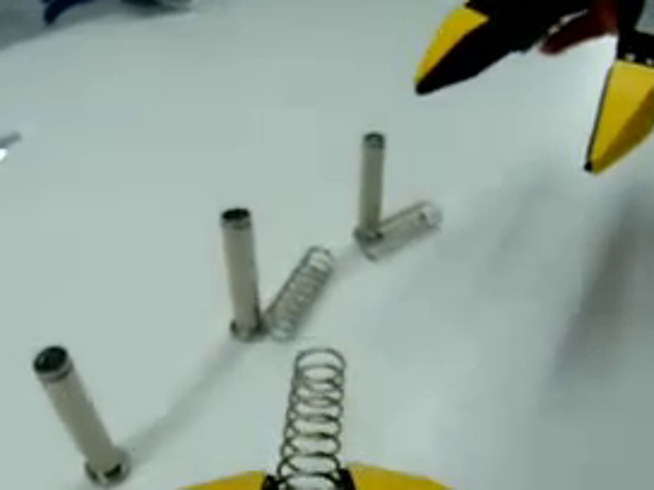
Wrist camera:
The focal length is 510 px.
(1) the surface at x=520, y=138 vs the surface at x=549, y=224, which is further away
Solution: The surface at x=520, y=138
(2) What depth does the camera see the surface at x=421, y=359 at?
Solution: 20.3 cm
(3) Report the depth value at the surface at x=647, y=255.
Solution: 26.0 cm
(4) Is the separation between the surface at x=162, y=202 and the camera under 19 cm?
Solution: No
(5) Work out whether the surface at x=275, y=157 or the surface at x=301, y=219 is the more distant one.
Solution: The surface at x=275, y=157
